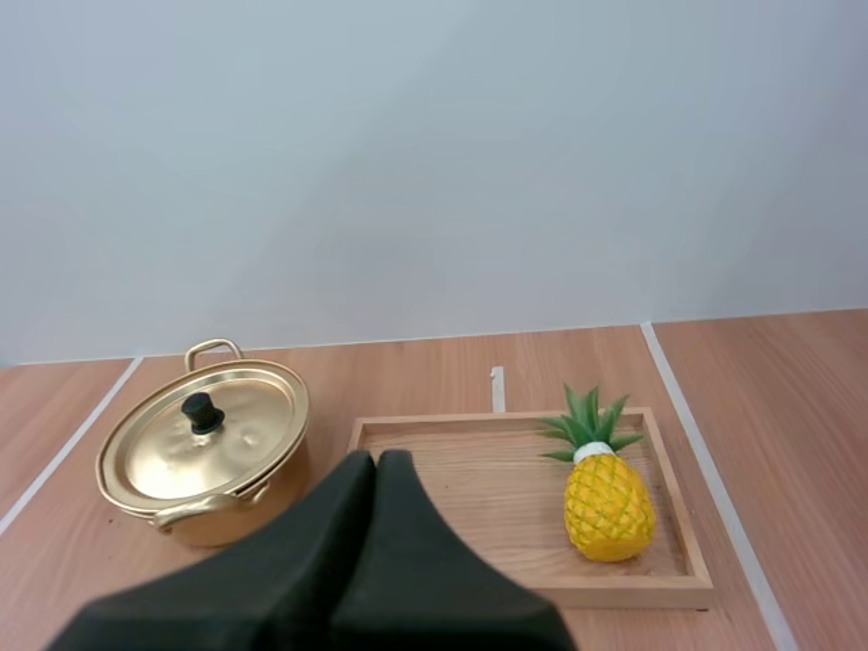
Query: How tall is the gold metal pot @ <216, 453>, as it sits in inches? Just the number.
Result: 3.9
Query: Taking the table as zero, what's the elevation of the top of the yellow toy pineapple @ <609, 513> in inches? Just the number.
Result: 2.7
